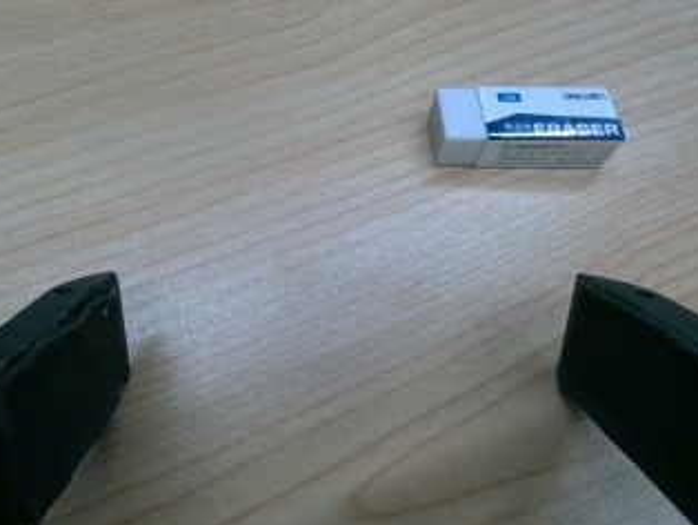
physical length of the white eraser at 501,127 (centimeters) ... 4.5
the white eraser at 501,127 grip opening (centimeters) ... 1.9
